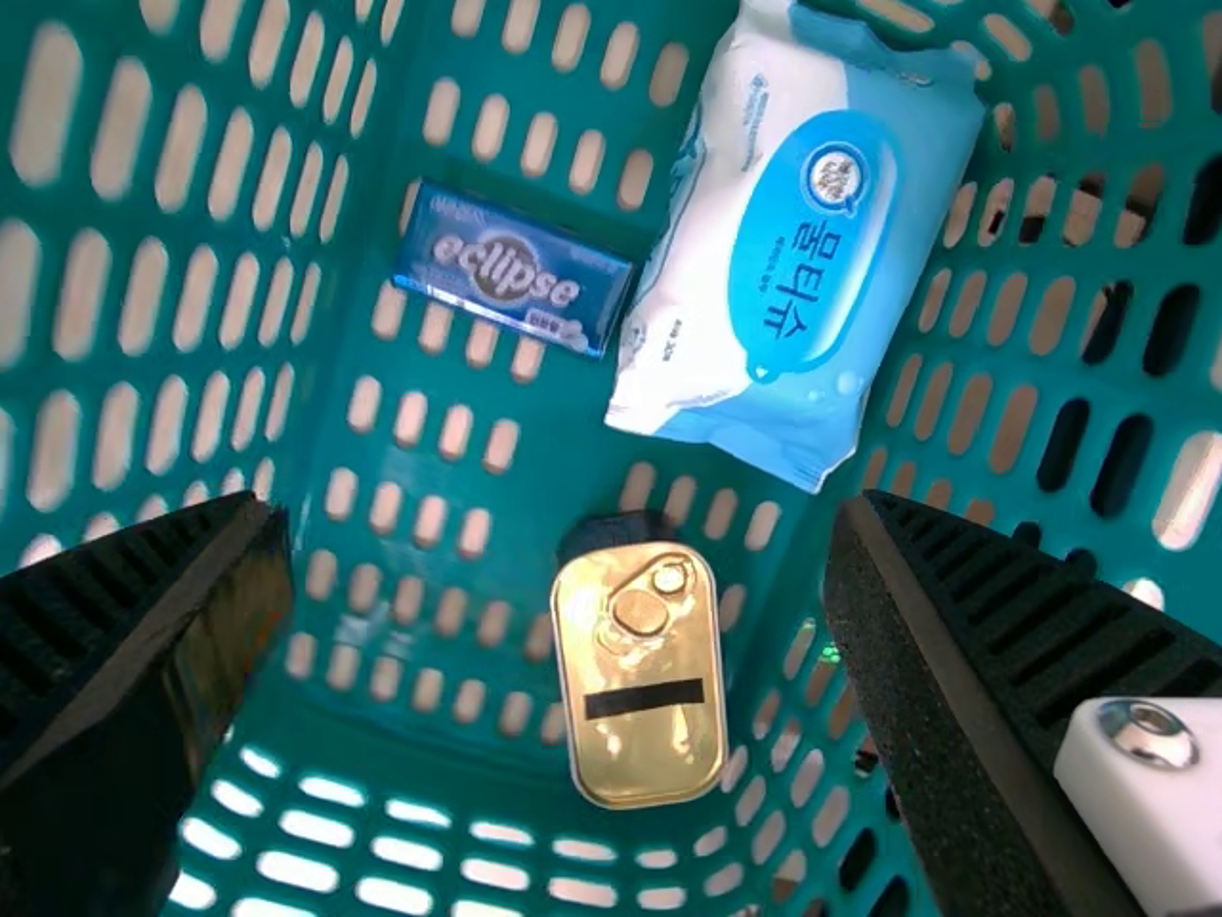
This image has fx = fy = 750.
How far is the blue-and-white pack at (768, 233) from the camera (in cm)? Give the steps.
Real size: about 8.1 cm
Edge pixels: (670, 198), (913, 285)
Size in the image = sqrt((913 - 670)^2 + (285 - 198)^2) = 258 px
Distance from the camera = focal length * real size / size in the image = 750 * 8.1 / 258 = 23.5 cm
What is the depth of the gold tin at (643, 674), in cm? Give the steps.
Real size: about 5.5 cm
Edge pixels: (562, 685), (720, 665)
Size in the image = sqrt((720 - 562)^2 + (685 - 665)^2) = 159 px
Distance from the camera = focal length * real size / size in the image = 750 * 5.5 / 159 = 25.9 cm
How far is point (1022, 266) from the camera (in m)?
0.213
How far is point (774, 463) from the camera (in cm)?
26.5
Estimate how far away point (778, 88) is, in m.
0.218
